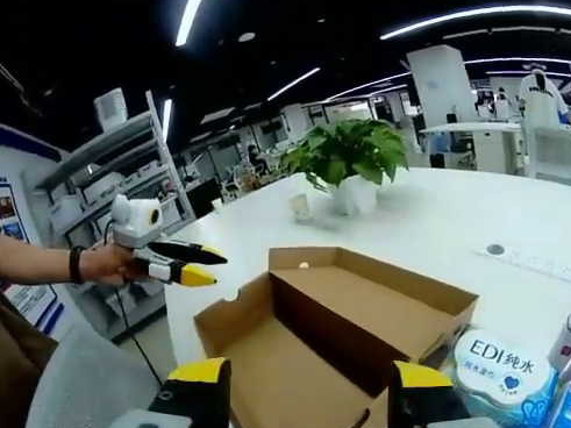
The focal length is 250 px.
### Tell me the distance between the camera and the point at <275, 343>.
13.9 inches

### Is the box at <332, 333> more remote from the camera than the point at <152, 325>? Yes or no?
no

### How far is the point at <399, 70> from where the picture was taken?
189.0 inches

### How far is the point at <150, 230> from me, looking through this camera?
13.3 inches

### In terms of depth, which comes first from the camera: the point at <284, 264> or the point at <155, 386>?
the point at <155, 386>

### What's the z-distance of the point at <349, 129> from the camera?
25.8 inches

